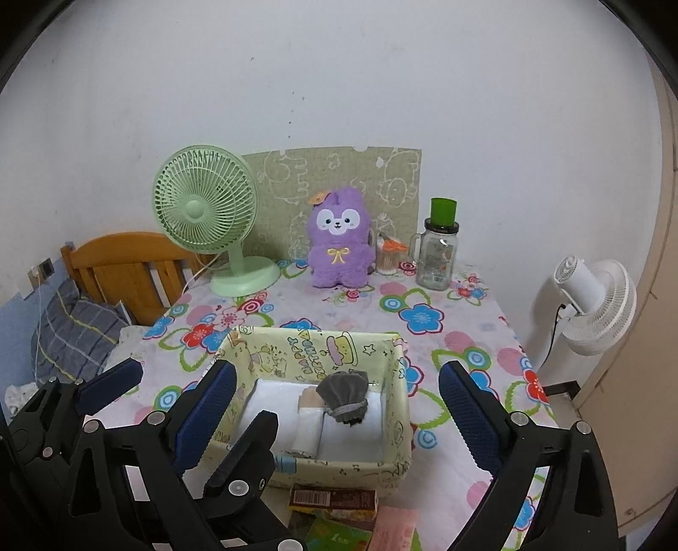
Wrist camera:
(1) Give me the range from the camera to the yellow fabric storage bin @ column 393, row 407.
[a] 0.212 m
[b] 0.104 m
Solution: [a]
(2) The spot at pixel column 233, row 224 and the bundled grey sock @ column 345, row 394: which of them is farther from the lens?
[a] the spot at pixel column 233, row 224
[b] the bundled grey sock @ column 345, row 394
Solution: [a]
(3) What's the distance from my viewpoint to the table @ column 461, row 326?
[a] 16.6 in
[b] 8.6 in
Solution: [a]
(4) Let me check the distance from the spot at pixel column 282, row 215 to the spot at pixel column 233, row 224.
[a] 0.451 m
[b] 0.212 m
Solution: [b]
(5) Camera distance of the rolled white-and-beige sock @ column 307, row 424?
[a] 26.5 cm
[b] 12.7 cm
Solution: [a]
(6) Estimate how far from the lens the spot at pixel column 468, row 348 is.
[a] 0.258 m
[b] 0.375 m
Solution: [b]
